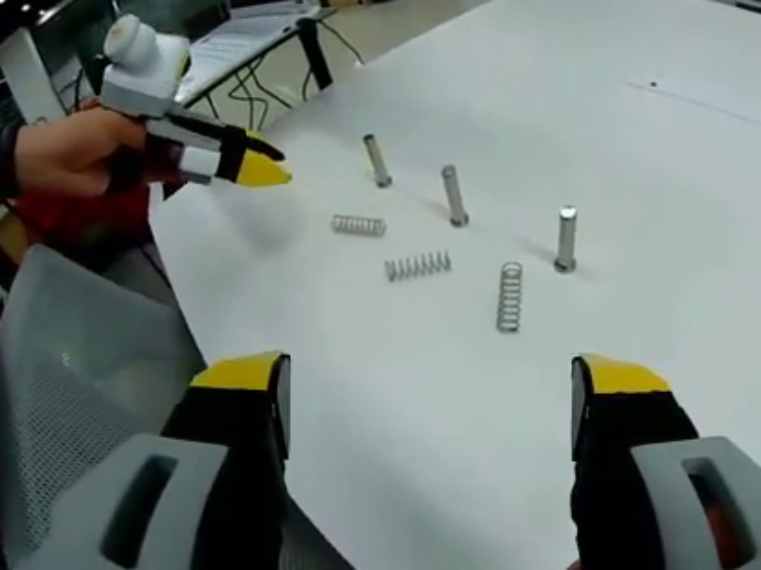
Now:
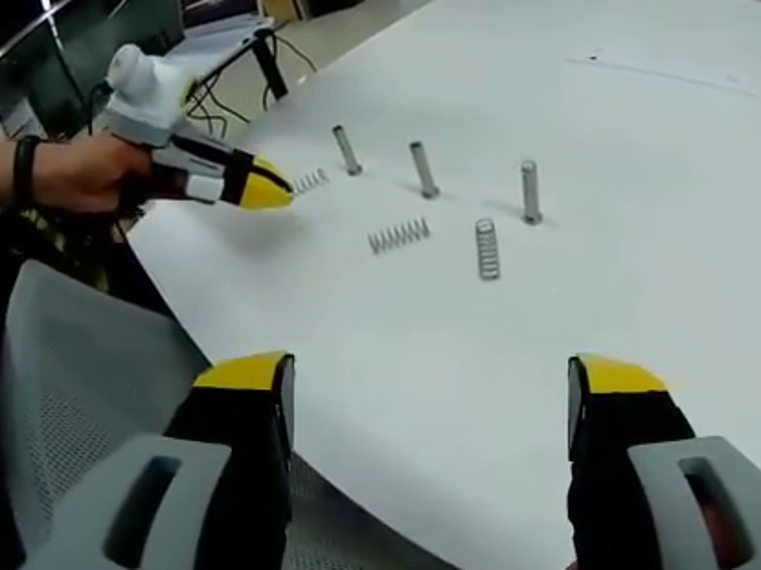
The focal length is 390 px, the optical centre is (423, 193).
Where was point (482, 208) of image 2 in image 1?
[512, 246]
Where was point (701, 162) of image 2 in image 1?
[753, 221]
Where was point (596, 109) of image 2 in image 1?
[650, 144]
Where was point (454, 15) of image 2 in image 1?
[510, 20]
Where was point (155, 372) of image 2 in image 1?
[152, 369]
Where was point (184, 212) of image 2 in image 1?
[202, 200]
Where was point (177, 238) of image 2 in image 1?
[195, 229]
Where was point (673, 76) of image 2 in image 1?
[734, 114]
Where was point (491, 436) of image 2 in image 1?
[475, 500]
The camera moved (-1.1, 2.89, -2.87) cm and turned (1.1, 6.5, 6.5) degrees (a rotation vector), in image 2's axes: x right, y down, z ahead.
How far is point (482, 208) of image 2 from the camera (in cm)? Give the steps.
Match in image 1: (512, 246)
Lens distortion: small
Corrected for the turn = (512, 246) rotated by (-1.1, -6.5, -6.5) degrees = (472, 245)
Shift in y = 245 - 208 = 37 px
Pixels from centre = 245 - 193 = 52 px
Depth = (focal length * move down - pixels from centre * move ahead) / shift = (390 * 2.89 - 52 * (-2.87)) / 37 = (1127.1 - (-149.24)) / 37 = 1276.34 / 37 = 34.5 cm
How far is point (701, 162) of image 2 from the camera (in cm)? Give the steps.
Match in image 1: (753, 221)
Lens distortion: too large to triangulate
Depth by eye ≈ 31.3 cm
